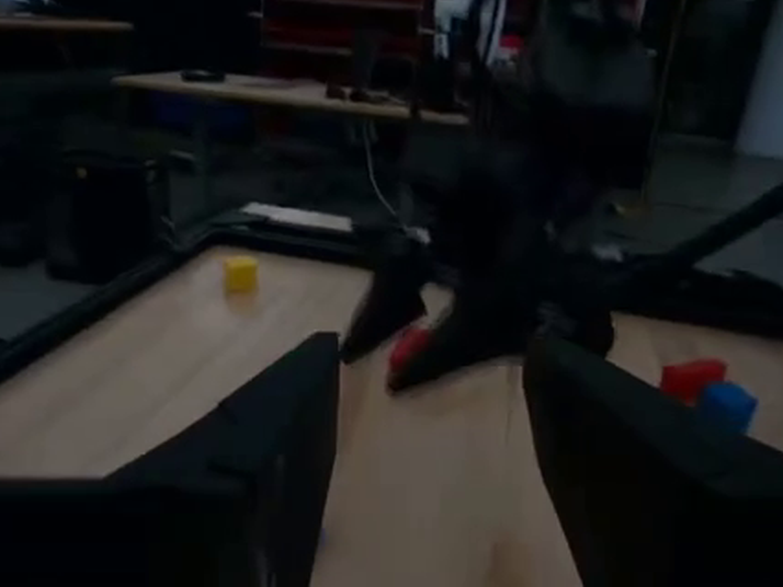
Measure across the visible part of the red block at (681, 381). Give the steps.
Actual span ≈ 5.0 cm
Endpoints: (660, 381), (719, 381)
Span in the image = 719 − 660 = 59 px
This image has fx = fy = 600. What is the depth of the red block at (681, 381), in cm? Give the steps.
Distance from the camera = focal length × actual span / span in the image = 600 × 5.0 / 59 = 50.8 cm
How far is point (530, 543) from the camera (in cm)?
36.0
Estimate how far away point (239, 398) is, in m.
0.08
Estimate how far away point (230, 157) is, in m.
4.00
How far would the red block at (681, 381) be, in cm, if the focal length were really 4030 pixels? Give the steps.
Distance from the camera = focal length × actual span / span in the image = 4030 × 5.0 / 59 = 341.5 cm
